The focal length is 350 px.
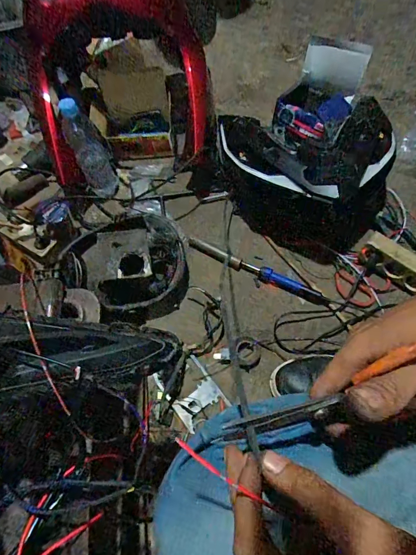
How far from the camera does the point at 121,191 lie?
2.910 ft

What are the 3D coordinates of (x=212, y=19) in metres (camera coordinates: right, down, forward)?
(0.014, -0.760, 1.020)

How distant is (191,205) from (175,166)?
0.500ft

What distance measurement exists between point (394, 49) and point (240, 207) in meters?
0.664

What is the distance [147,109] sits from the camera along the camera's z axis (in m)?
0.908

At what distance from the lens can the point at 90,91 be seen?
0.892 meters

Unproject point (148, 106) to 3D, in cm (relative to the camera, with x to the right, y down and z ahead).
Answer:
(-15.3, -44.5, 89.9)

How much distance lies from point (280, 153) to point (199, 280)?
317 mm

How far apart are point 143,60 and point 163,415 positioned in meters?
0.788

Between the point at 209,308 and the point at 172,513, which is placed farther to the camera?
the point at 209,308

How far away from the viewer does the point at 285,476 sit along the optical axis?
0.209 meters

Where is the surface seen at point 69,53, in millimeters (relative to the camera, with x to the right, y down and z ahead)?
(-322, -520, 804)

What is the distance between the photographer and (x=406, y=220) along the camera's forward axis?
765 millimetres

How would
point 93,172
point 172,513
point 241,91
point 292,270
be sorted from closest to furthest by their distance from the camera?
point 172,513, point 292,270, point 93,172, point 241,91

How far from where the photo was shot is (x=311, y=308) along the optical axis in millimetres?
700

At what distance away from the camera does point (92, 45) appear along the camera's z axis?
31.29 inches

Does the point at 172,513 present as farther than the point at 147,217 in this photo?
No

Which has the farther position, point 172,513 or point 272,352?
point 272,352

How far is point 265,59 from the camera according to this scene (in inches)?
42.97

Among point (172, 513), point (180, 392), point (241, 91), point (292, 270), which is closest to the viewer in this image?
point (172, 513)

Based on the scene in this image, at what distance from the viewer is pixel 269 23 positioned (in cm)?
100.6

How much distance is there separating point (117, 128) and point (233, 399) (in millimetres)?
771

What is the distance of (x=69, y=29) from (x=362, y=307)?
2.831 ft
